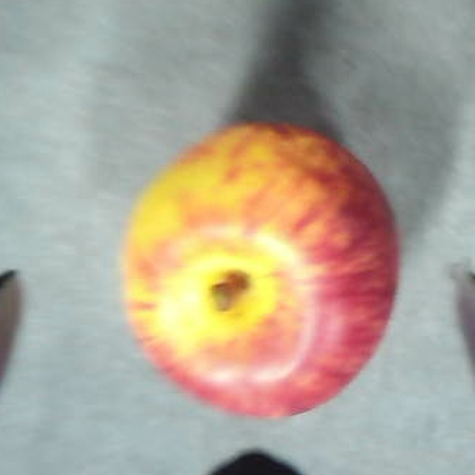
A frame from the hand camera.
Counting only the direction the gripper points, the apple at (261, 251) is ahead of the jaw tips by 1.2cm.
